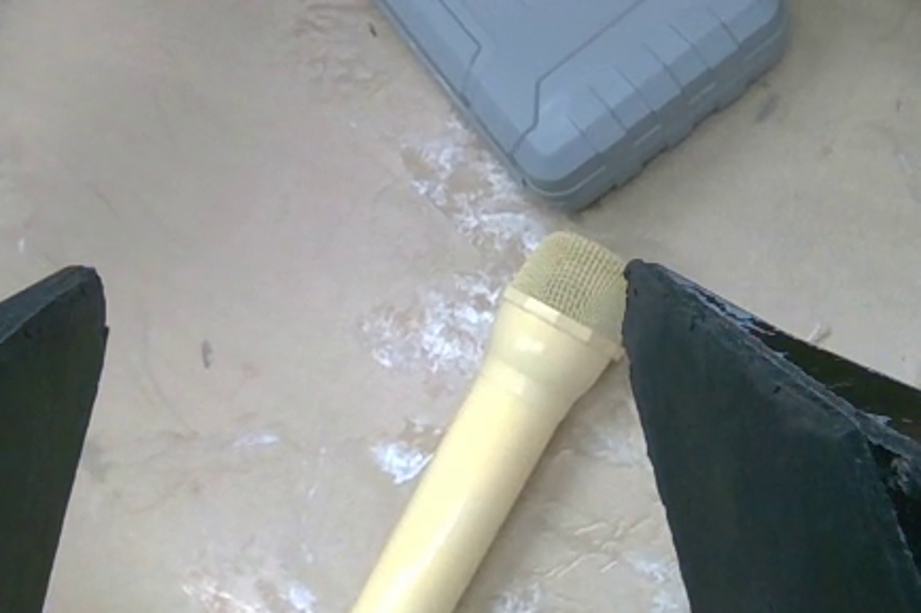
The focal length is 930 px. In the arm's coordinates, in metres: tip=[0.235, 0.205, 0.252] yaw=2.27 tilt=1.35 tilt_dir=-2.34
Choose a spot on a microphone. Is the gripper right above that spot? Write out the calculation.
Microphone: pixel (557, 325)
Where the gripper would land: (629, 535)
Error right in the picture ≈ -0.006 m
Error up in the picture ≈ 0.064 m
Picture right, in the arm's axes = (cos(yaw), sin(yaw)) = (cos(2.27), sin(2.27)) = (-0.644, 0.765)
Picture up, in the arm's axes = (-sin(yaw), cos(yaw)) = (-0.765, -0.644)
Move = error right · picture right + error up · picture up = -0.006 · (-0.644, 0.765) + 0.064 · (-0.765, -0.644) = (-0.045, -0.046) m
New position = tip + move = (0.235, 0.205) + (-0.045, -0.046) = (0.190, 0.159) m
Length of the move = √((-0.045)² + (-0.046)²) = 0.064 m
Lined up (within 0.02 m)? 0.064 ≥ 0.02, so no
